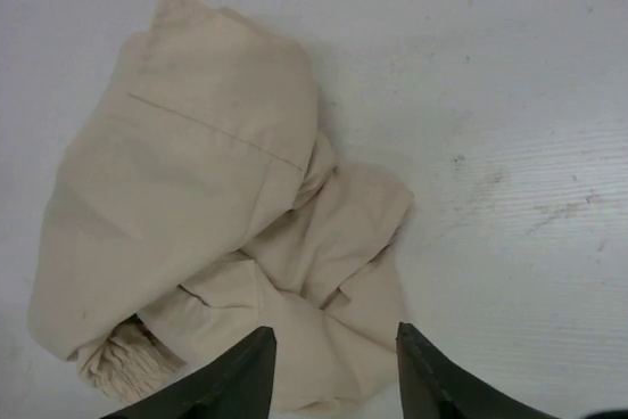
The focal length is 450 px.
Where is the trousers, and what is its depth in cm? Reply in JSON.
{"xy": [200, 194], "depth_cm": 28.1}
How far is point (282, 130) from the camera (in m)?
0.288
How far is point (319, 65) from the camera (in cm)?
37.9
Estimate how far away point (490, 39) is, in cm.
33.6
